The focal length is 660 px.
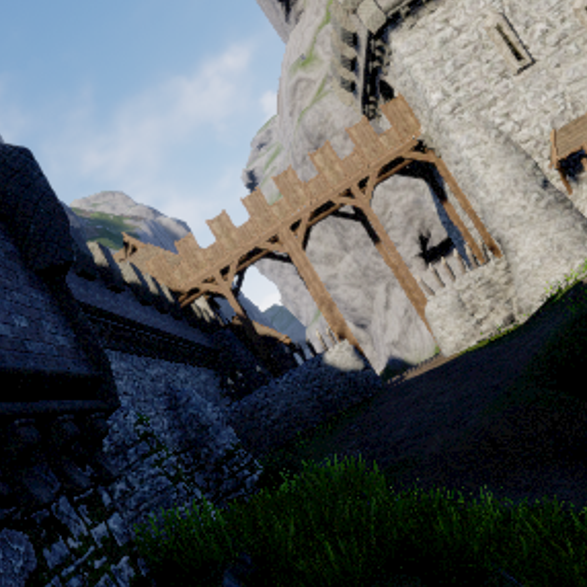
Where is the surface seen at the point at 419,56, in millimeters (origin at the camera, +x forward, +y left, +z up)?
(33079, -5030, 9939)

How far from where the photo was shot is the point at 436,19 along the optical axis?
109 feet

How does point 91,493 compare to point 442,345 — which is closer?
point 91,493

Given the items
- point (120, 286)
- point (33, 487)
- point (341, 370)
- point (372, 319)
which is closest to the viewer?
point (33, 487)

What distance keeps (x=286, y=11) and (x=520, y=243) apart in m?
63.9

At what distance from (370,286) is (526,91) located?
132 ft

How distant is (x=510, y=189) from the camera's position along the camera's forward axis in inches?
1244

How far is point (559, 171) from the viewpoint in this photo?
31.5 m

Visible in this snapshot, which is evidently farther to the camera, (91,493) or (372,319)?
(372,319)

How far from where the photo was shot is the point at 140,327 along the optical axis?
25.9 meters

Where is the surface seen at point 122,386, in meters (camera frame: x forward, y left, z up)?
(20.50, 5.57, -3.02)

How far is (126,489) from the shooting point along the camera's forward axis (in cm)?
1478

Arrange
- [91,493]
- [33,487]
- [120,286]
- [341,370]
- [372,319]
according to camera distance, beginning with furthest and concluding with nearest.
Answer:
[372,319], [341,370], [120,286], [91,493], [33,487]

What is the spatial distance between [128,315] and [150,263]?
11206mm

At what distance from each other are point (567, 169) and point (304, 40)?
5450 cm

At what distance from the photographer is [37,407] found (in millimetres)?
6100

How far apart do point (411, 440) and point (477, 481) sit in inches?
189

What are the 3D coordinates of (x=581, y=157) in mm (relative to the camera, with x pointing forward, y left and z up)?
(31952, -11492, 5179)

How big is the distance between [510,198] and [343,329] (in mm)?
9099

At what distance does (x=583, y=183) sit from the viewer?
31775mm

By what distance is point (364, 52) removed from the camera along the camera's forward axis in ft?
119

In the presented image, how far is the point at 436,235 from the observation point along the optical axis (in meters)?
62.9
